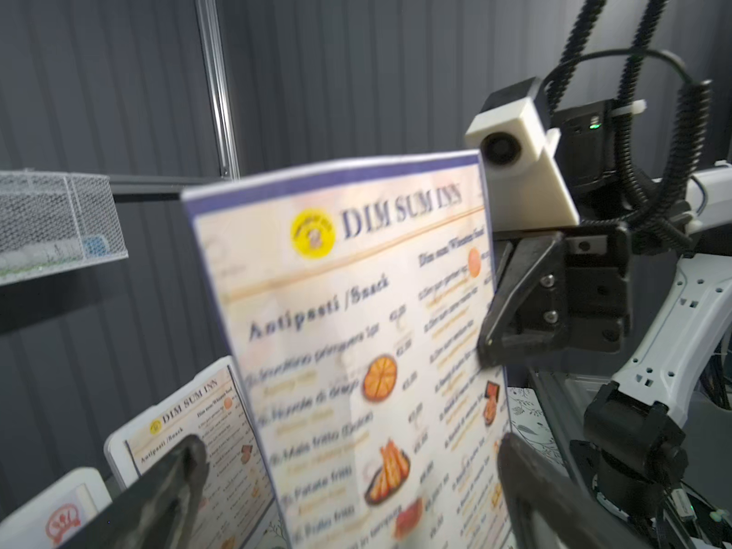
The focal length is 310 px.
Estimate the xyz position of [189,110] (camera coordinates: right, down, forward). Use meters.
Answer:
(-0.400, -0.346, 0.671)

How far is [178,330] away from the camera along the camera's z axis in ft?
2.137

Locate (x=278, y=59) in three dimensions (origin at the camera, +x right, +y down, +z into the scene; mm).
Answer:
(-203, -463, 696)

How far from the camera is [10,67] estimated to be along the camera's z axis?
381 mm

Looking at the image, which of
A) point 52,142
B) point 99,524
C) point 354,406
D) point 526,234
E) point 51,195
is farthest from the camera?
point 52,142

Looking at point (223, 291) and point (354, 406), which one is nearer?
point (223, 291)

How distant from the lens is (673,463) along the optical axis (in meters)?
0.368

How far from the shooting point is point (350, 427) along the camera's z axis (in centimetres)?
9.7

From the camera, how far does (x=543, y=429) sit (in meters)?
0.563

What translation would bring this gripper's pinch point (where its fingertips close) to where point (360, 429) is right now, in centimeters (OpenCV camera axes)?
(0.4, -0.3, 0.5)

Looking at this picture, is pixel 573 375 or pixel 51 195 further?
pixel 573 375

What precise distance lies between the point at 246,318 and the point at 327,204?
1.43 inches

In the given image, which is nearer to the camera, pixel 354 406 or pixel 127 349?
pixel 354 406

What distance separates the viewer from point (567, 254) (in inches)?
7.67

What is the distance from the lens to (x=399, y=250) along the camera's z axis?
10.8 centimetres

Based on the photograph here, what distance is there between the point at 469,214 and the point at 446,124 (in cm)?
57.6

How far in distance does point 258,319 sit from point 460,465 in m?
0.117

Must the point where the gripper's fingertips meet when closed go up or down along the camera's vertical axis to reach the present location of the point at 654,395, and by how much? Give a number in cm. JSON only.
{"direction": "down", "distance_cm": 8.2}

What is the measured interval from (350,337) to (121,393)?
0.650 meters

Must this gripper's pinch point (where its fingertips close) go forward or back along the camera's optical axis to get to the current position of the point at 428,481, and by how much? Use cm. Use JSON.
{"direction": "forward", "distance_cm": 3.0}

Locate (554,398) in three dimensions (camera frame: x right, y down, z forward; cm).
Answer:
(37.5, 23.3, 63.9)

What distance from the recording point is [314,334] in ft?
0.285

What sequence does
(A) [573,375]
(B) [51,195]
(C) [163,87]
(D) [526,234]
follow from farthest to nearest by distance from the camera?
(A) [573,375], (C) [163,87], (B) [51,195], (D) [526,234]

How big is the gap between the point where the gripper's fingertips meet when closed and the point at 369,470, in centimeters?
1.6

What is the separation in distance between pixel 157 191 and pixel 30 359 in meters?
0.321

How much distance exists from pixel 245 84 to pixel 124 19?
0.248 meters

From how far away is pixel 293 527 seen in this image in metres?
0.089
